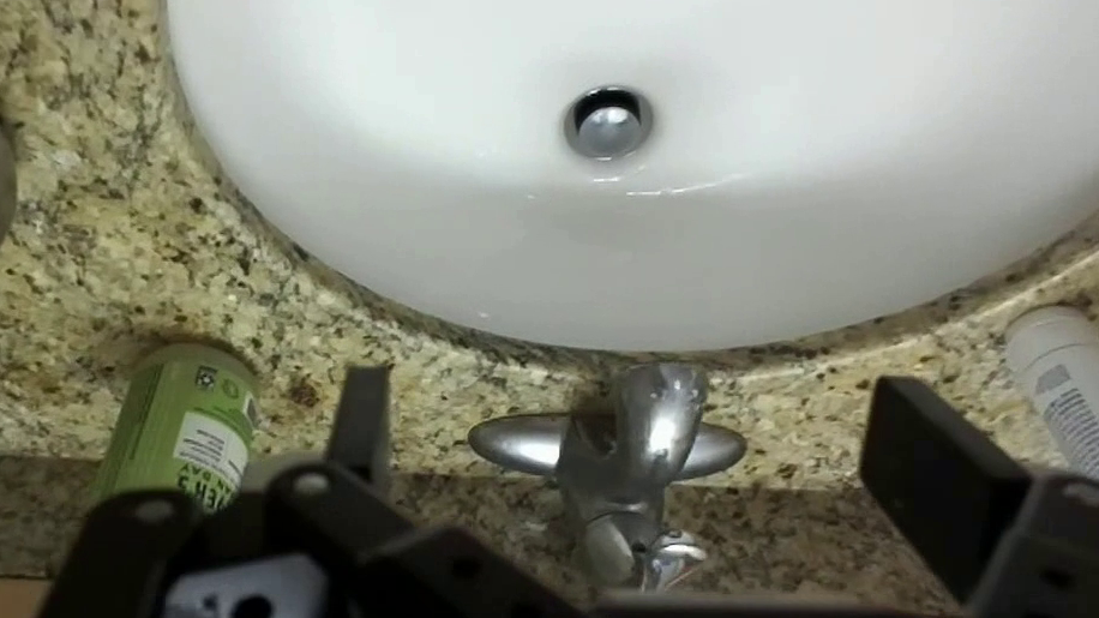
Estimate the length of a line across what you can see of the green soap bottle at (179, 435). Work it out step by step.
Actual size ≈ 6.8 cm
Edge pixels: (119, 413), (248, 461)
Apparent size = sqrt((248 - 119)^2 + (461 - 413)^2) = 138 px
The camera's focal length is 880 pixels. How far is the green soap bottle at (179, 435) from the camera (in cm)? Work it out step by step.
Distance = focal length * actual size / apparent size = 880 * 6.8 / 138 = 43.4 cm
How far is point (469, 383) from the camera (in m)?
0.485
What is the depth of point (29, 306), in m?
0.455
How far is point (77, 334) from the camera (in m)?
0.470
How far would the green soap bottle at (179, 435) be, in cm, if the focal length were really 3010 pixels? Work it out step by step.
Distance = focal length * actual size / apparent size = 3010 * 6.8 / 138 = 148.3 cm
